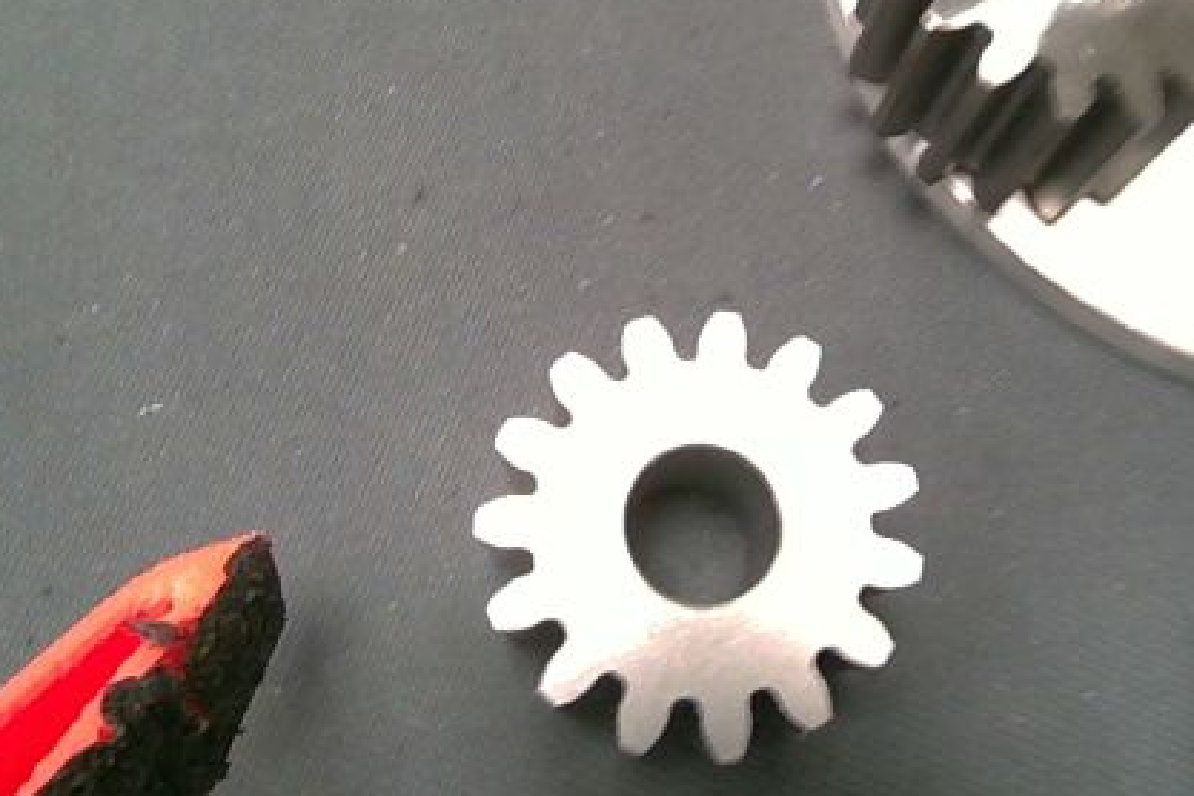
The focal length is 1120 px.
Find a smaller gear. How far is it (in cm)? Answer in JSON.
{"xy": [708, 422], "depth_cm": 11.2}
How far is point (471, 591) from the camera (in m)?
0.128
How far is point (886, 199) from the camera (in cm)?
15.1
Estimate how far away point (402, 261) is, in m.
0.139
